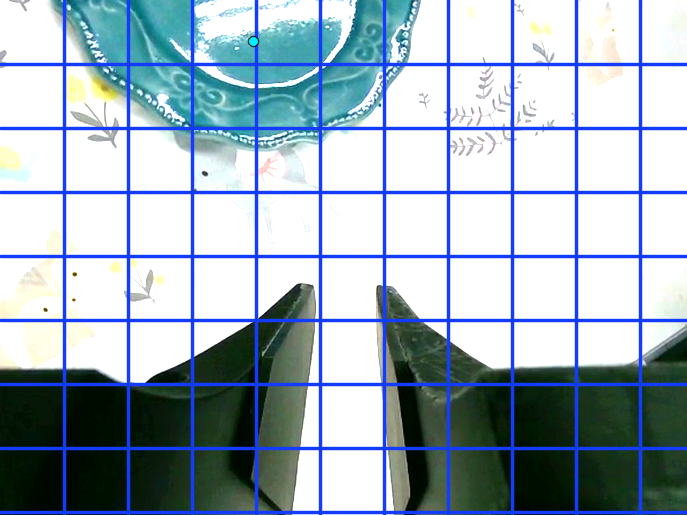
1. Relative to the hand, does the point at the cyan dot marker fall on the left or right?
left
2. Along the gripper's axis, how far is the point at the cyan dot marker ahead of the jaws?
177 mm
